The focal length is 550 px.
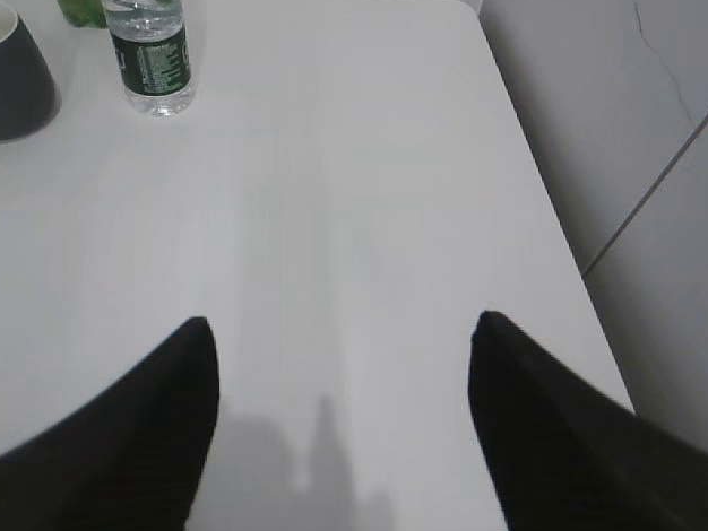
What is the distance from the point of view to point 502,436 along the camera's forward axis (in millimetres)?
104

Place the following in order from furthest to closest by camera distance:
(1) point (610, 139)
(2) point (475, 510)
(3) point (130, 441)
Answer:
(1) point (610, 139)
(2) point (475, 510)
(3) point (130, 441)

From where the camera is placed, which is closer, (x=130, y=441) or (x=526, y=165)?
(x=130, y=441)

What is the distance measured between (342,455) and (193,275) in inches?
6.25

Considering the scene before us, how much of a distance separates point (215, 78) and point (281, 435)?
34.0 centimetres

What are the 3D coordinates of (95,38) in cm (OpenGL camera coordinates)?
(-24.8, 21.8, -52.9)

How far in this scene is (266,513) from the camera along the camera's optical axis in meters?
0.31

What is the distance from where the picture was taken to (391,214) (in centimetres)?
43.6

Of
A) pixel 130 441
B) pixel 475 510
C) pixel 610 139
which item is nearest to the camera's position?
pixel 130 441

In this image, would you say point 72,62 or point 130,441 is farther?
point 72,62

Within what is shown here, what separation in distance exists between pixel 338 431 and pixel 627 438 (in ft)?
0.90

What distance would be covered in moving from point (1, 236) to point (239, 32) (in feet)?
0.99

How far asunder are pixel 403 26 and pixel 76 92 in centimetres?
33.3

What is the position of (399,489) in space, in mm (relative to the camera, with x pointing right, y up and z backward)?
(26, -126, -319)

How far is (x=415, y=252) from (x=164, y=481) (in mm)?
338

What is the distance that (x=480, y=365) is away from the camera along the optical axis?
11.4 cm

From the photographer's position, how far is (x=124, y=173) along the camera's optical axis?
435 millimetres

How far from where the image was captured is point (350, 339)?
1.213 feet

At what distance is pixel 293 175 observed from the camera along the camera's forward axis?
45.1cm

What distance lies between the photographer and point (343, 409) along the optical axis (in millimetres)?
342

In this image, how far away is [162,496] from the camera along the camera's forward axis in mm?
90

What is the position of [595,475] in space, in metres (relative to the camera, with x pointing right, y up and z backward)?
(0.029, -0.025, -0.069)

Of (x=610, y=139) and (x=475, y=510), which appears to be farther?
(x=610, y=139)
